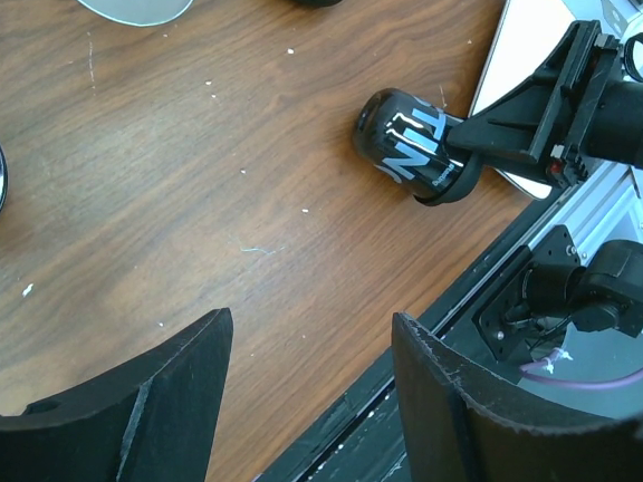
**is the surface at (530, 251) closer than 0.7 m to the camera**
Yes.

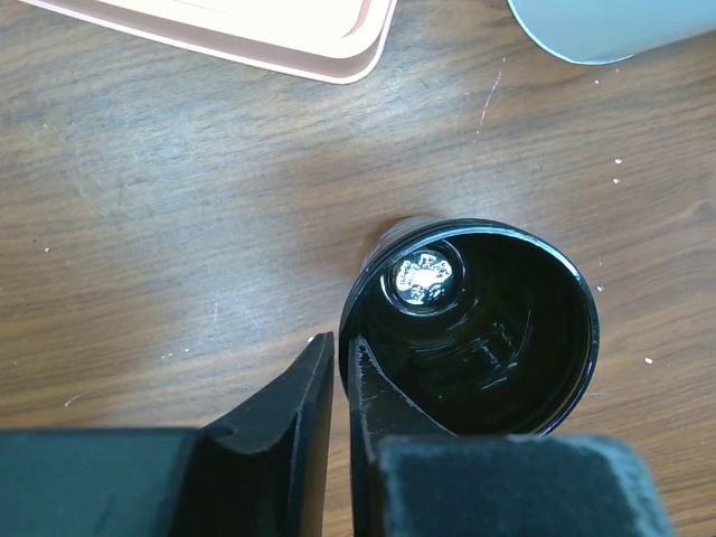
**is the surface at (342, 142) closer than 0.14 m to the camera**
No.

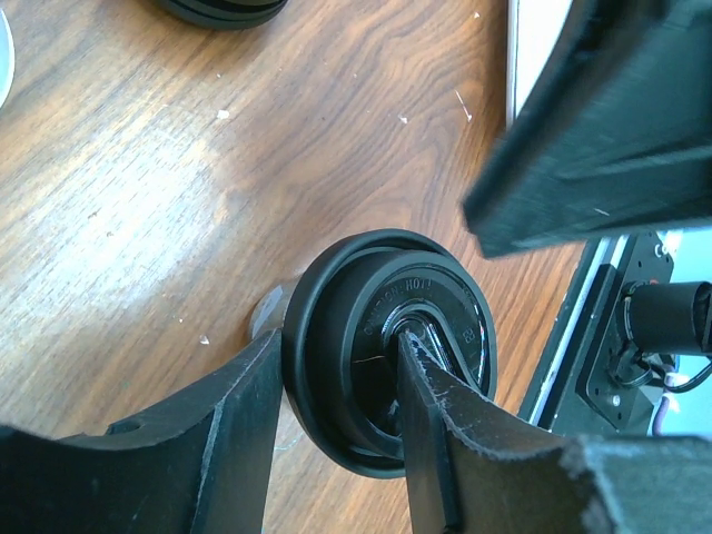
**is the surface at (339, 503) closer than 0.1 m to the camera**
No.

